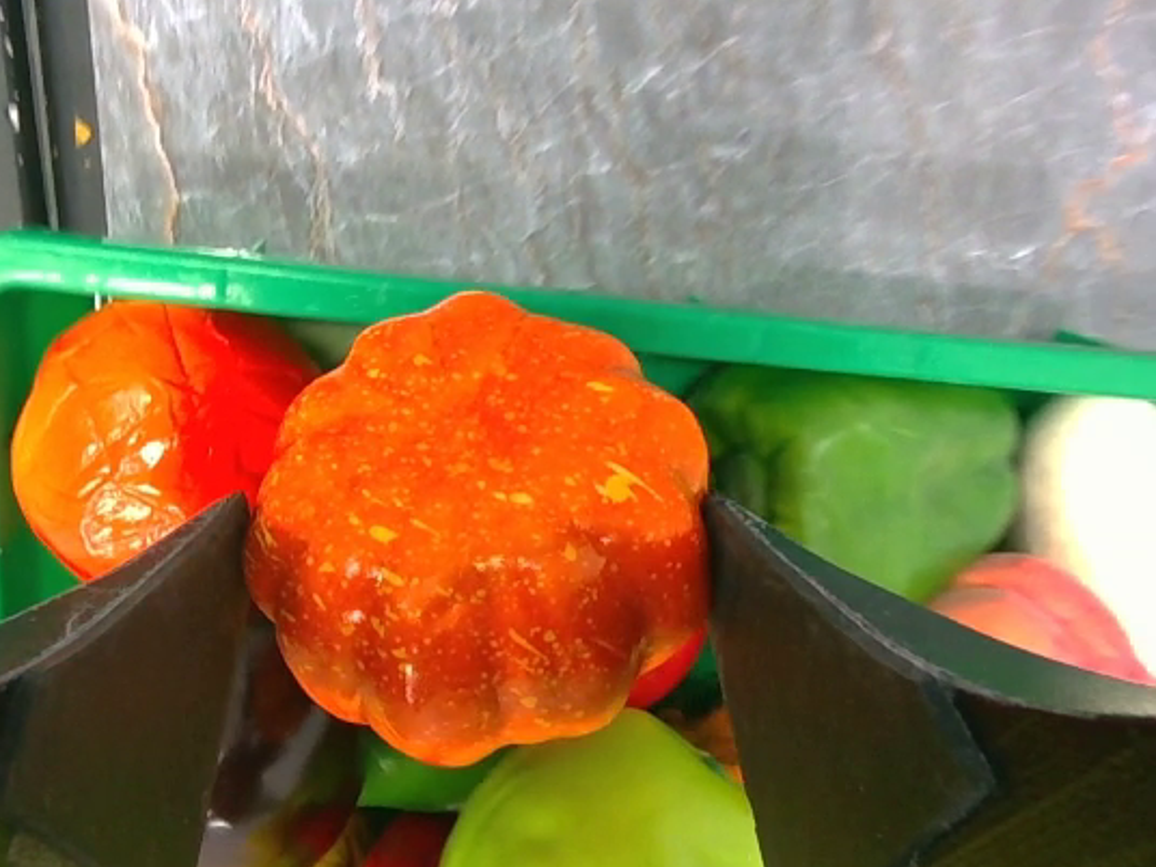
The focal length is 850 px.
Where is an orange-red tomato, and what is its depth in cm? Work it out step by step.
Position in the image: (149, 419)
Endpoints: (13, 482), (301, 348)
Size in pixels = sqrt((301 - 13)^2 + (482 - 348)^2) = 318 px
True size ≈ 7.2 cm
Distance = focal length * true size / size in pixels = 850 * 7.2 / 318 = 19.2 cm
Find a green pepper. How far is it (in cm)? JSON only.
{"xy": [887, 473], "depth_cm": 20.9}
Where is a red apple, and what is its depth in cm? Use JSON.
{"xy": [1016, 598], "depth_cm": 21.4}
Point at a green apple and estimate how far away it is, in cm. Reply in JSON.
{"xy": [609, 824], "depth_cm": 16.7}
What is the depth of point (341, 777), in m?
0.18
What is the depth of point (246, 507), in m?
0.13
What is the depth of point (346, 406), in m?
0.14
